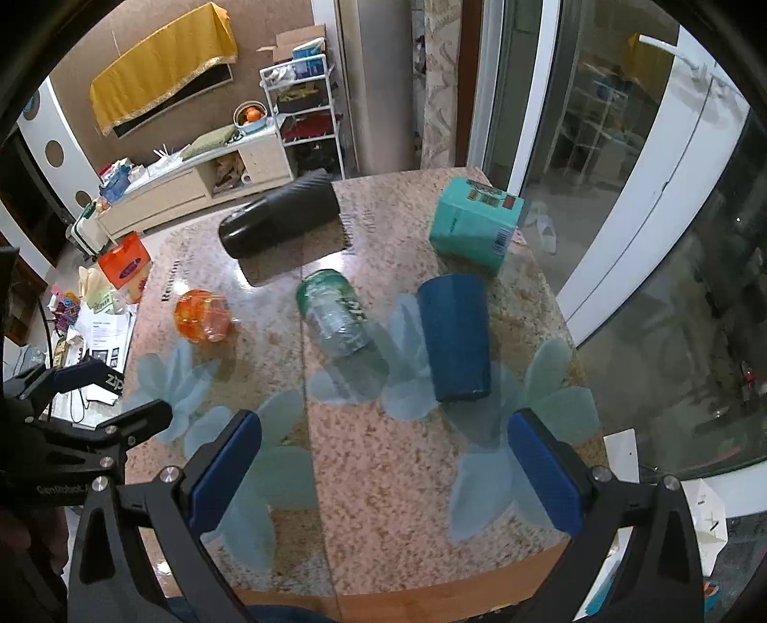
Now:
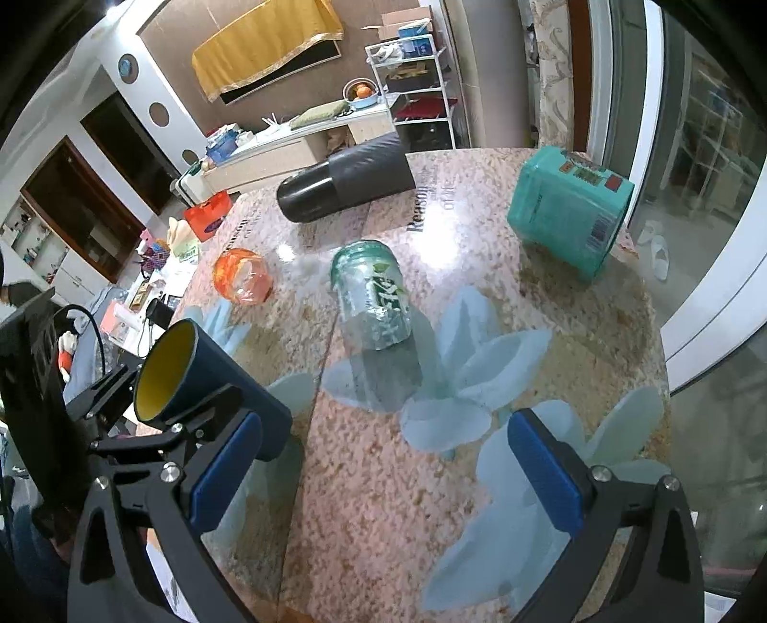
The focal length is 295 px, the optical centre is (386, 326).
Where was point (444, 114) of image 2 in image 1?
[331, 131]
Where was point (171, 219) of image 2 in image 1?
[81, 268]
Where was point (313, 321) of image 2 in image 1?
[282, 344]
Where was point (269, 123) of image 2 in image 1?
[160, 155]
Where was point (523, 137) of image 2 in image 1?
[407, 144]
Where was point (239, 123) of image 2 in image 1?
[131, 157]
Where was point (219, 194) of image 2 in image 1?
[129, 237]
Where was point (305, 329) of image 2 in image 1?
[277, 352]
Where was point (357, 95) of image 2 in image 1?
[247, 119]
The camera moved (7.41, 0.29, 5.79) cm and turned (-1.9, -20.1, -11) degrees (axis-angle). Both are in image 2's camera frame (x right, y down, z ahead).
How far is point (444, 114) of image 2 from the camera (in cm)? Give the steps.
Match in image 1: (331, 131)
Lens distortion: too large to triangulate
Depth ≈ 120.7 cm
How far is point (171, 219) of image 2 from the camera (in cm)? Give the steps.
Match in image 1: (81, 268)
Lens distortion: too large to triangulate
Depth ≈ 91.8 cm
